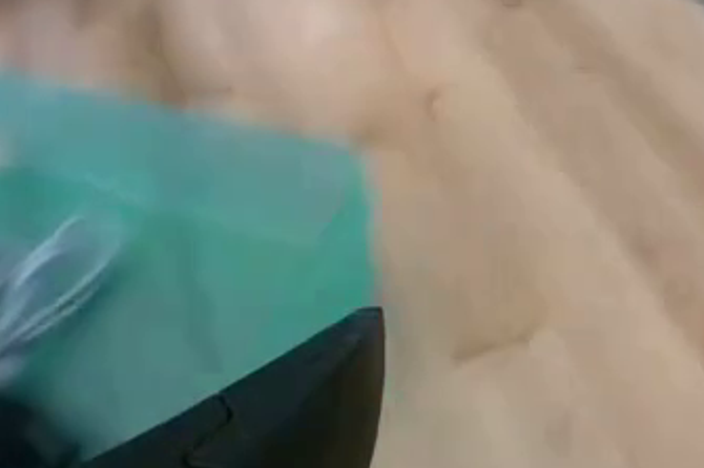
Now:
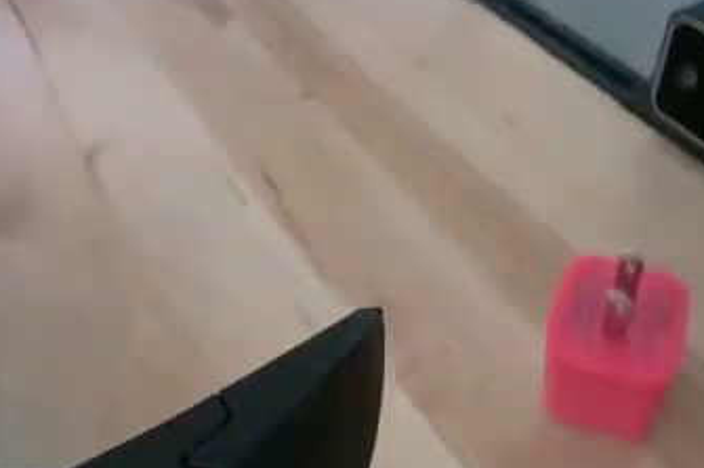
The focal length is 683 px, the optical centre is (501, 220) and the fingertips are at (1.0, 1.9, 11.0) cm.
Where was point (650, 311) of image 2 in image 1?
out of view
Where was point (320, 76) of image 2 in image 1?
[591, 57]
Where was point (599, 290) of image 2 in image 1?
out of view
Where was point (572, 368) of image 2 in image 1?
out of view
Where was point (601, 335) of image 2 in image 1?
out of view
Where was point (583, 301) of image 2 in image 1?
out of view
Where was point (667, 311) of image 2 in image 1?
out of view
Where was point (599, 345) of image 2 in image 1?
out of view
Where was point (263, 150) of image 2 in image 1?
[551, 110]
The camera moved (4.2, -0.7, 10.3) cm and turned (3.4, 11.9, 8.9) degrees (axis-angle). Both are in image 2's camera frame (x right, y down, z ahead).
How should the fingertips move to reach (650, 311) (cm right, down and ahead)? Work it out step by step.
Match in image 1: out of view, so can't triangulate
Depth: about 18.3 cm
Right of the camera = (x - centre x) * depth / focal length = (650 - 501) * 18.3 / 683 = 4.0 cm
Down from the camera = (y - centre y) * depth / focal length = (311 - 220) * 18.3 / 683 = 2.4 cm
From the fingertips = (right, down, depth) - fingertips = (4.0, 2.4, 18.3) - (1.0, 1.9, 11.0) = (3.0, 0.5, 7.3) cm
Between the fingers? no
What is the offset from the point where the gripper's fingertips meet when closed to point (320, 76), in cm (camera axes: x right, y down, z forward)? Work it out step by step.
Match in image 1: (591, 57)
Lens distortion: small
With the camera's turn undone = (591, 57) rotated by (-3.4, -11.9, -8.9) degrees = (426, 99)
Shift in x = 426 - 320 = 106 px
Pixels from centre = 426 - 501 = -75 px
Depth = (focal length * move right - pixels from centre * move ahead) / shift = (683 * 4.2 - (-75) * 10.3) / 106 = (2868.6 - (-772.5)) / 106 = 3641.1 / 106 = 34.4 cm
Right of the camera = (x - centre x) * depth / focal length = (320 - 501) * 34.4 / 683 = -9.1 cm
Down from the camera = (y - centre y) * depth / focal length = (76 - 220) * 34.4 / 683 = -7.3 cm
From the fingertips = (right, down, depth) - fingertips = (-9.1, -7.3, 34.4) - (1.0, 1.9, 11.0) = (-10.1, -9.2, 23.4) cm
Between the fingers? no
